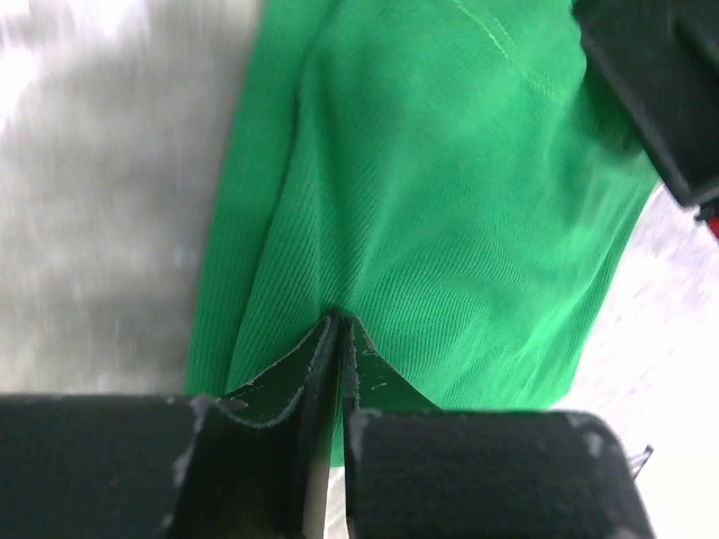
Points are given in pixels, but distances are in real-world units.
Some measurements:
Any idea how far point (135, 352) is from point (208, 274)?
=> Around 1.2 inches.
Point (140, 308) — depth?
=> Around 4.7 inches.
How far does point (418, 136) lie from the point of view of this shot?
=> Around 5.5 inches.
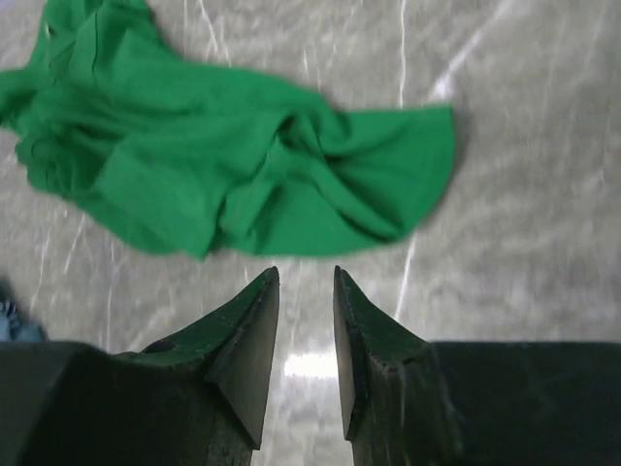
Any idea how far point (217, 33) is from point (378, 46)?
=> Around 5.8 inches.
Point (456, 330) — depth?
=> Around 9.7 inches.
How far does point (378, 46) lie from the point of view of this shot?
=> Around 10.4 inches.
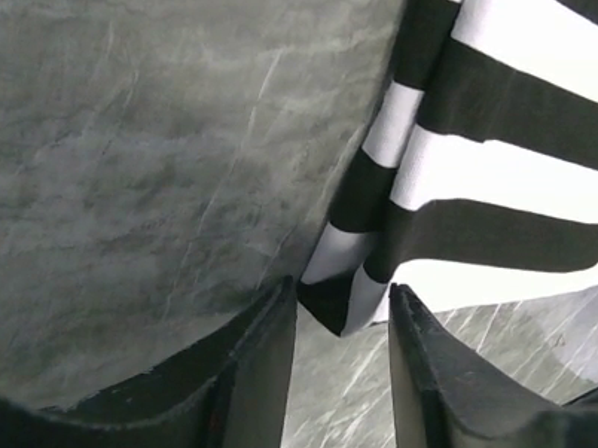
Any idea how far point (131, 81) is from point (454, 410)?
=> Around 2.9 inches.
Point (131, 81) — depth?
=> Around 4.0 inches.
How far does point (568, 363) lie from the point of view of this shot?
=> Around 13.7 inches.
